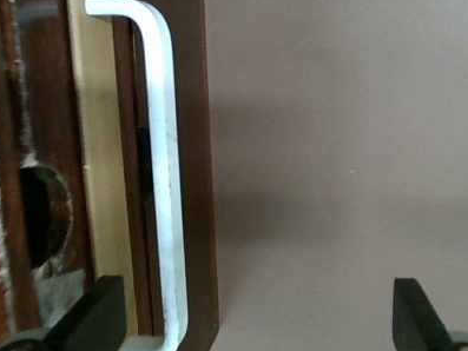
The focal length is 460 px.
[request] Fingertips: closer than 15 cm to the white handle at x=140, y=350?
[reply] yes
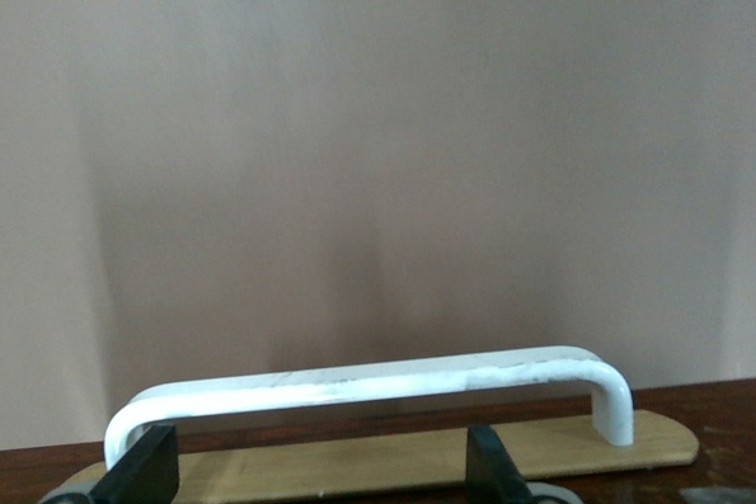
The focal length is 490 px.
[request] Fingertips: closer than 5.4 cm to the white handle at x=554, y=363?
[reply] no
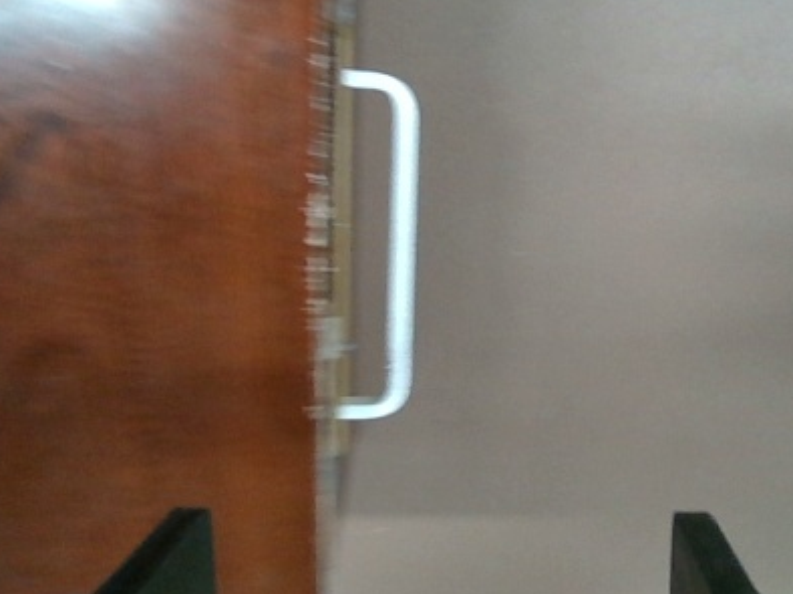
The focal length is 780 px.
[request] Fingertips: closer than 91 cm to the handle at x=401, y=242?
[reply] yes
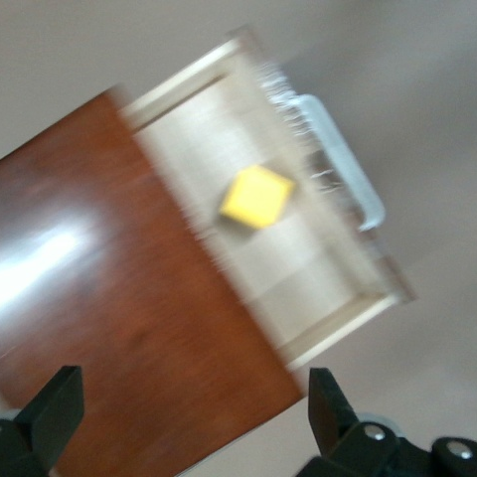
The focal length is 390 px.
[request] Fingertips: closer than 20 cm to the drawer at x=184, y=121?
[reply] no
